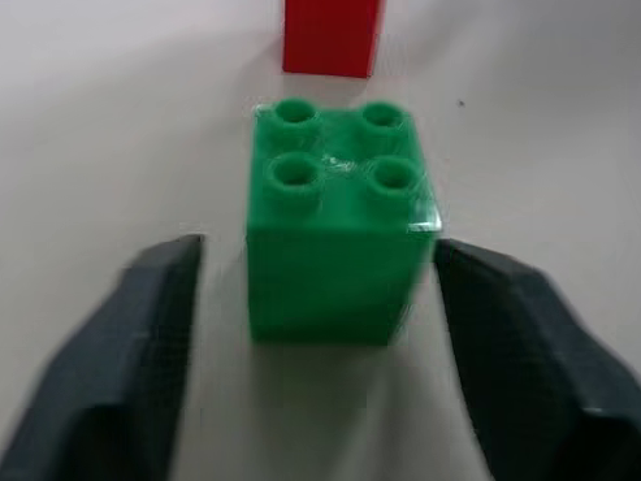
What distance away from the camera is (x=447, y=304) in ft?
0.34

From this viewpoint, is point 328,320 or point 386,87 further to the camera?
point 386,87

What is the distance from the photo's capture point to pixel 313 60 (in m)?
0.18

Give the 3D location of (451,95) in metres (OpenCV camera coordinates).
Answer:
(0.045, -0.051, 0.180)

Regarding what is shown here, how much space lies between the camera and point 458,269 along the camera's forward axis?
0.326 feet

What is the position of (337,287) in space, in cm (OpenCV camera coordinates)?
(0.3, 0.9, 9.6)

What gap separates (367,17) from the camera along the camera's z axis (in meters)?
0.16

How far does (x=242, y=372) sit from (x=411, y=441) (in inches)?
1.40

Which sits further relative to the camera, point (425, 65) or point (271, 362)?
point (425, 65)

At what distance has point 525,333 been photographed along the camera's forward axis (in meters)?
0.07

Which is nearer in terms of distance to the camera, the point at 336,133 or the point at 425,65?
the point at 336,133

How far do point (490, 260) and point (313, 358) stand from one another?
4.1 centimetres

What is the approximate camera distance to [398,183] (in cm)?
9.3

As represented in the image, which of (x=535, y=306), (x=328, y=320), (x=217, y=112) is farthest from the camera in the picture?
(x=217, y=112)

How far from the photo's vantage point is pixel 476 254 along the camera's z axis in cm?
9.8

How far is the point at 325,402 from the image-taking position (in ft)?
0.34

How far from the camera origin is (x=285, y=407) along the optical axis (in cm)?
10.2

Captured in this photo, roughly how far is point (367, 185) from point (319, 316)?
2.9 centimetres

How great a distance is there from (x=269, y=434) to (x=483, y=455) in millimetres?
38

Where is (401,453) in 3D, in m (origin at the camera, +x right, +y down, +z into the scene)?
(0.015, 0.040, 0.098)

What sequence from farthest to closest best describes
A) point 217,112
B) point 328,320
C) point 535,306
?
point 217,112 > point 328,320 > point 535,306

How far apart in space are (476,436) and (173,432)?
0.05m
